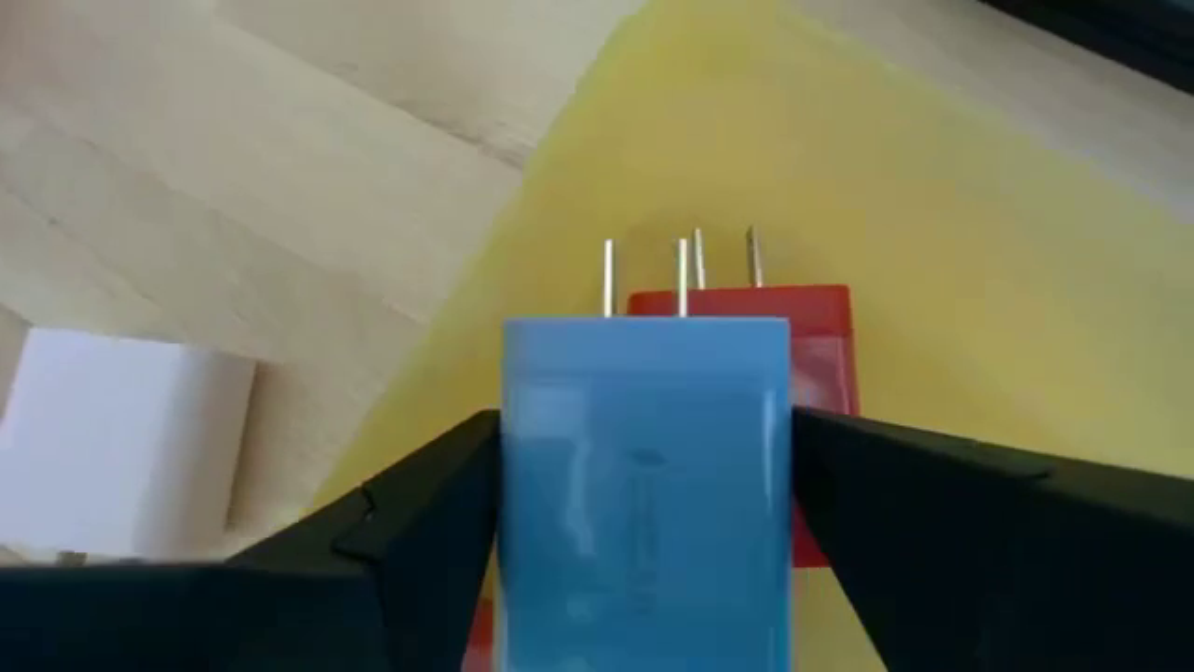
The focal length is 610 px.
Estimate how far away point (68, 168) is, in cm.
15.9
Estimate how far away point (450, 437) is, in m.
0.091
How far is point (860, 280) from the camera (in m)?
0.151
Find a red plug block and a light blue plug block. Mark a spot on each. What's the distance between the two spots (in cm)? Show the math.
Red plug block: at (823, 346), depth ≈ 11.4 cm
Light blue plug block: at (642, 465), depth ≈ 8.9 cm
Gap across the image ≈ 4.0 cm
Depth gap = 11.4 - 8.9 = 2.5 cm
Distance = sqrt(gap across the image^2 + depth gap^2) = sqrt(4.0^2 + 2.5^2) = 4.7 cm
